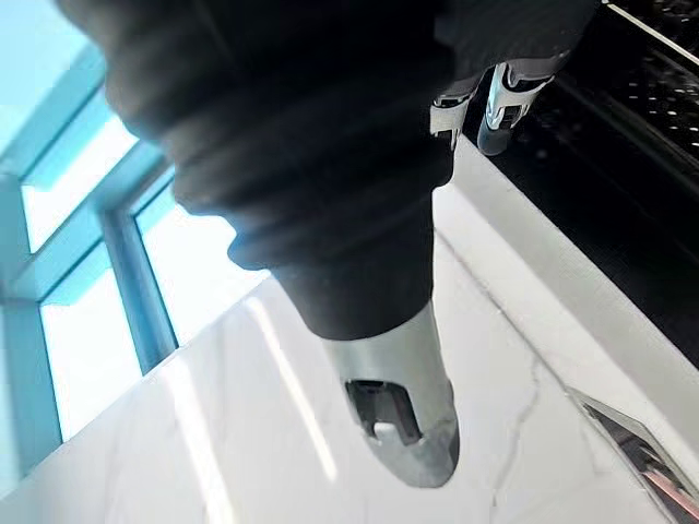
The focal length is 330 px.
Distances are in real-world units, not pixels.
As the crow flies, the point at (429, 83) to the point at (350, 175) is 21 millimeters.
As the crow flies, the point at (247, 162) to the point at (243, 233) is 15 millimeters.
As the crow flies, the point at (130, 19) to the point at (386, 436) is 91 millimeters.
